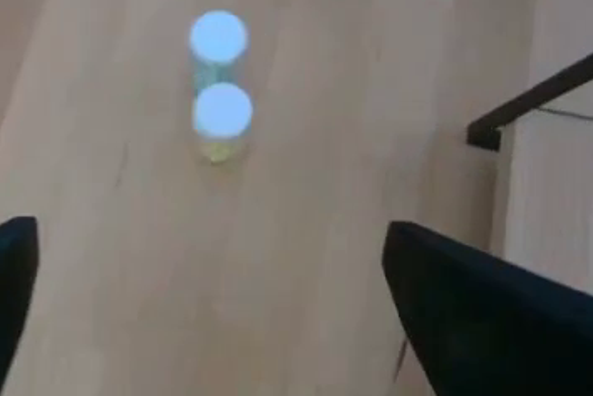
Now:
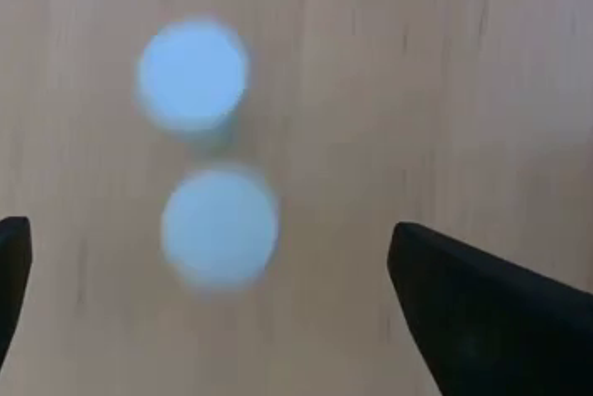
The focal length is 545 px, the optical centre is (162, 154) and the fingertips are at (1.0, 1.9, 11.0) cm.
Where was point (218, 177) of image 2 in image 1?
[227, 85]
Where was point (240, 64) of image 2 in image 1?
[244, 36]
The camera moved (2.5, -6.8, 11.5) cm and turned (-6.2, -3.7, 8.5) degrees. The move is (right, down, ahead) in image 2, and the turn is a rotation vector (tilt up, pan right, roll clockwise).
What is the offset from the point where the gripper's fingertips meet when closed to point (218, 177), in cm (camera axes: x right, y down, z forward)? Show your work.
Same point in image 1: (227, 85)
Lens distortion: small
With the camera's turn undone = (227, 85) rotated by (6.2, 3.7, -8.5) degrees = (249, 11)
Parallax in y = 11 − 177 = -166 px
Pixels from centre = 11 − 154 = -143 px
Depth = (focal length × move down − pixels from centre × move ahead) / parallax = (545 × (-6.8) − (-143) × 11.5) / (-166) = (-3706 − (-1644.5)) / (-166) = -2061.5 / (-166) = 12.4 cm
Right of the camera = (x − centre x) × depth / focal length = (218 − 162) × 12.4 / 545 = 1.3 cm
Down from the camera = (y − centre y) × depth / focal length = (177 − 154) × 12.4 / 545 = 0.5 cm
Offset = (right, down, depth) − fingertips = (1.3, 0.5, 12.4) − (1.0, 1.9, 11.0) = (0.3, -1.4, 1.4) cm
Between the fingers? no
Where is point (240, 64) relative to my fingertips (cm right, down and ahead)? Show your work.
Same point in image 1: (244, 36)
Lens distortion: small
With the camera's turn undone = (244, 36) rotated by (6.2, 3.7, -8.5) degrees = (260, -43)
Parallax in y = -43 − 64 = -107 px
Pixels from centre = -43 − 154 = -197 px
Depth = (focal length × move down − pixels from centre × move ahead) / parallax = (545 × (-6.8) − (-197) × 11.5) / (-107) = (-3706 − (-2265.5)) / (-107) = -1440.5 / (-107) = 13.5 cm
Right of the camera = (x − centre x) × depth / focal length = (240 − 162) × 13.5 / 545 = 1.9 cm
Down from the camera = (y − centre y) × depth / focal length = (64 − 154) × 13.5 / 545 = -2.2 cm
Offset = (right, down, depth) − fingertips = (1.9, -2.2, 13.5) − (1.0, 1.9, 11.0) = (0.9, -4.1, 2.5) cm
Between the fingers? no
